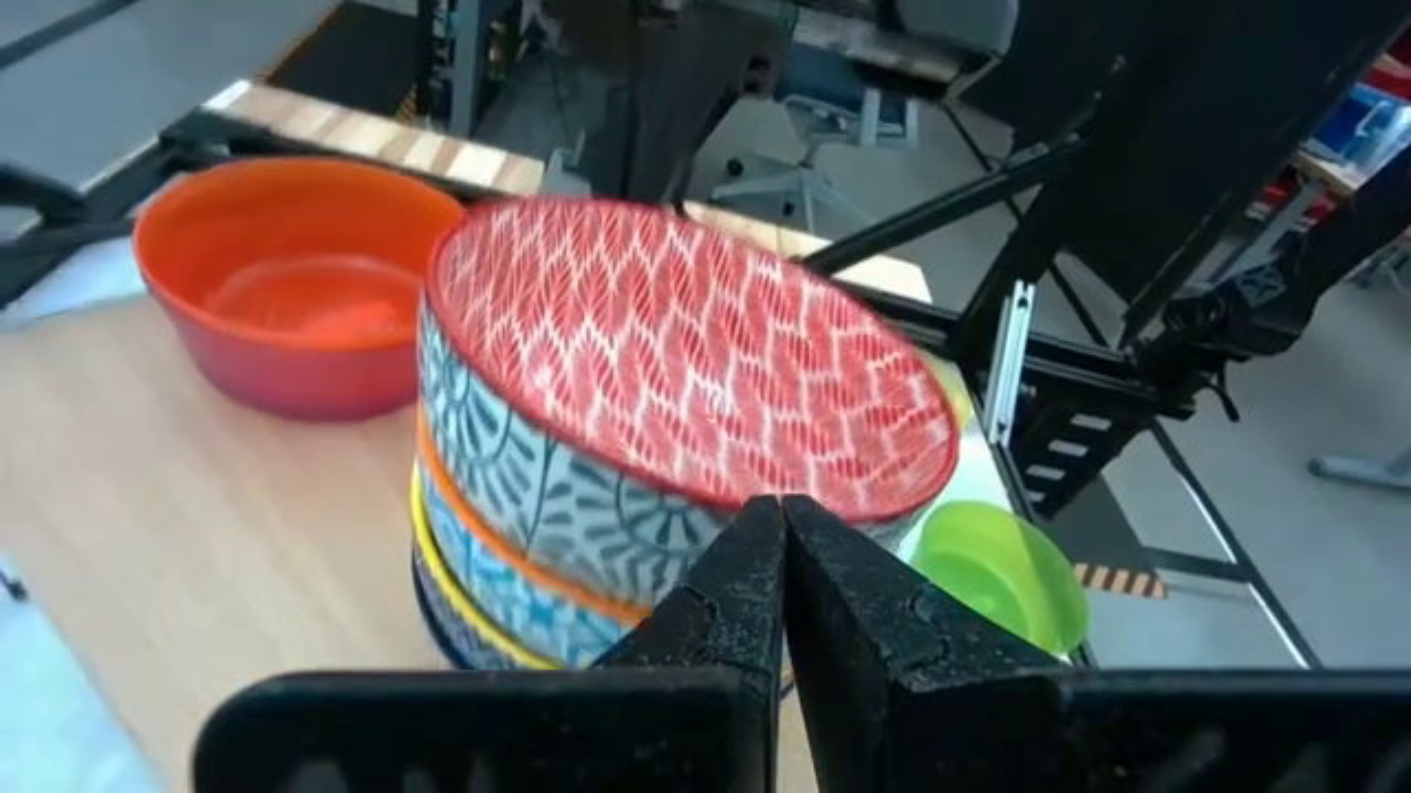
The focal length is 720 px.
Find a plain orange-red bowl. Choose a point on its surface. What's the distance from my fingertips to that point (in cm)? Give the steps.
Where the fingertips would meet: at (778, 529), depth ≈ 11.0 cm
Plain orange-red bowl: at (311, 274), depth ≈ 30.0 cm
Ahead = object depth - fingertip depth = 30.0 - 11.0 = 19.0 cm
Right of the fingertips ≈ -17.9 cm
Down from the fingertips ≈ -7.4 cm
Distance = sqrt(ahead^2 + right^2 + down^2) = sqrt(19.0^2 + (-17.9)^2 + (-7.4)^2) = 27.1 cm
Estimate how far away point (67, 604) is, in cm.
20.2
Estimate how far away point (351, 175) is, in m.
0.292
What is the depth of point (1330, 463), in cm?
269.2
